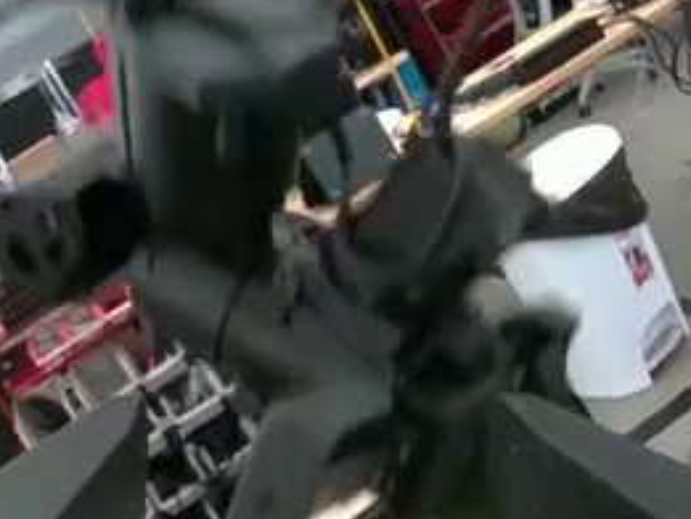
Prompt: i need the depth for the point at (525, 258)
(1) 1.6 meters
(2) 2.3 meters
Response: 2

Prompt: Estimate the true distance between the point at (522, 379) and the point at (583, 104).
(1) 11.3 meters
(2) 4.8 meters
(3) 17.3 meters
(4) 7.4 meters
Response: 2

Prompt: How far is the point at (522, 379) from me, looking through this camera?
(1) 0.2 meters
(2) 0.3 meters
Response: 2

